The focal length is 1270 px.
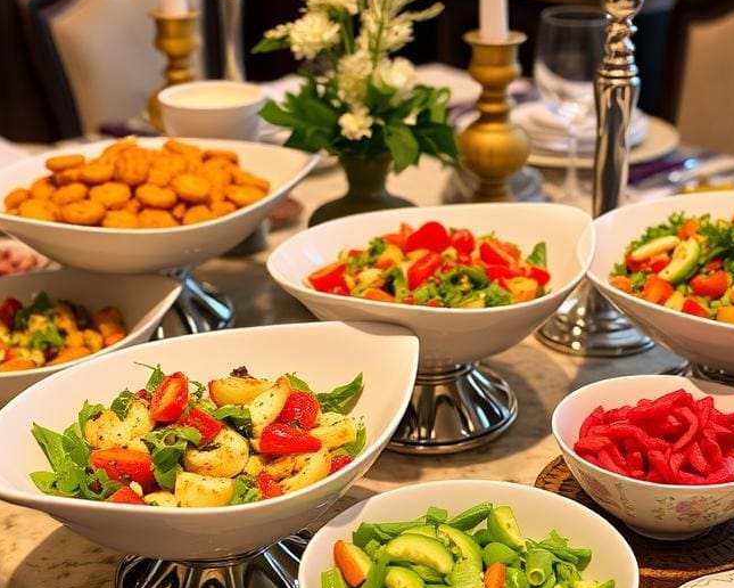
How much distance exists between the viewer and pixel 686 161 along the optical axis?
6.05 feet

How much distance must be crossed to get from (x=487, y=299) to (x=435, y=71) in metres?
1.21

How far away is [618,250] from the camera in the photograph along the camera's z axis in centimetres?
128

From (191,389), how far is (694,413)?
1.35 ft

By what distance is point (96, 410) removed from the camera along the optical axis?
101 cm

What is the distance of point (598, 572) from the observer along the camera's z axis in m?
0.86

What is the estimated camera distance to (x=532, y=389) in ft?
4.26

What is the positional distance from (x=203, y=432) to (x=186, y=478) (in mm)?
56

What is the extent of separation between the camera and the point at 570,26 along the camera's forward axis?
1.66 m

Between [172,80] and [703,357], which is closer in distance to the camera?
[703,357]

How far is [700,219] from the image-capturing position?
1270 mm

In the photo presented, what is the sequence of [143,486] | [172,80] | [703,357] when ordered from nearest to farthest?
[143,486]
[703,357]
[172,80]

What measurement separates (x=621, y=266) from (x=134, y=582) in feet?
1.84

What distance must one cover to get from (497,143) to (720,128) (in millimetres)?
1061

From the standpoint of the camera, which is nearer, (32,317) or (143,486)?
(143,486)

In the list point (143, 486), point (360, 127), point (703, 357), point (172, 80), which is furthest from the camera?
point (172, 80)

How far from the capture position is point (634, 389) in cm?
108

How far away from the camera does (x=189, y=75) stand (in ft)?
5.62

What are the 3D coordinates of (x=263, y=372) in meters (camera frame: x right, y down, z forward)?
(-0.09, 0.07, 1.09)

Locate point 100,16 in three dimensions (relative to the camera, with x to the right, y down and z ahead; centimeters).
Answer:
(-54, -56, 259)

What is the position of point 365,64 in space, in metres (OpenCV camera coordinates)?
(0.00, -0.25, 1.38)

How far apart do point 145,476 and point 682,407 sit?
427mm
